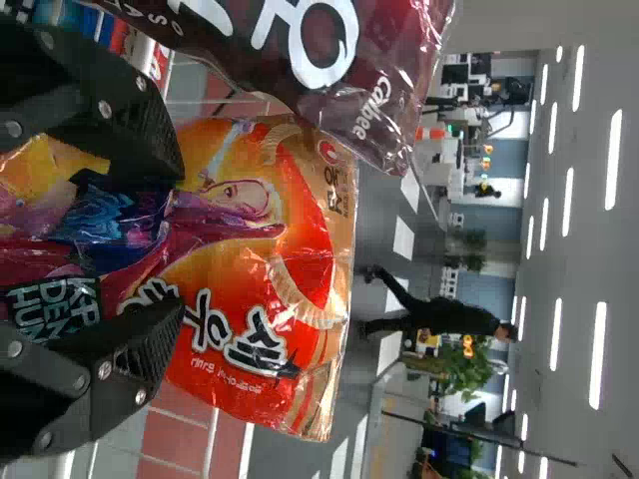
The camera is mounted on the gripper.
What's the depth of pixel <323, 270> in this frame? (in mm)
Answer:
About 189 millimetres
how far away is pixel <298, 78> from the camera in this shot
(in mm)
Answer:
About 179 millimetres
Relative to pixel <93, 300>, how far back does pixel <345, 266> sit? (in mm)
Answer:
About 39 millimetres
